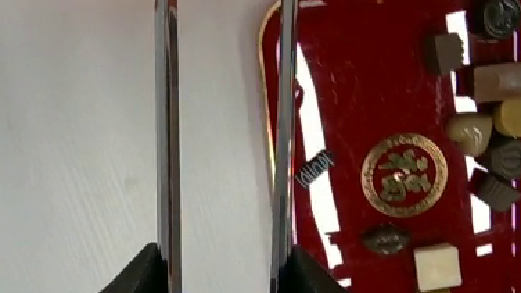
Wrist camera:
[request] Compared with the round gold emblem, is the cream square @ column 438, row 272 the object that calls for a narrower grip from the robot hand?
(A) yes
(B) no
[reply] A
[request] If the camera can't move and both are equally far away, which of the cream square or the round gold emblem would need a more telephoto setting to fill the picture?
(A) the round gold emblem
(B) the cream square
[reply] B
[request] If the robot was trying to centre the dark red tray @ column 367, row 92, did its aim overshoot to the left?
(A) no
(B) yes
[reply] B
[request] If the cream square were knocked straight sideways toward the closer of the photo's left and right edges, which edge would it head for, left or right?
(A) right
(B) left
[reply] A
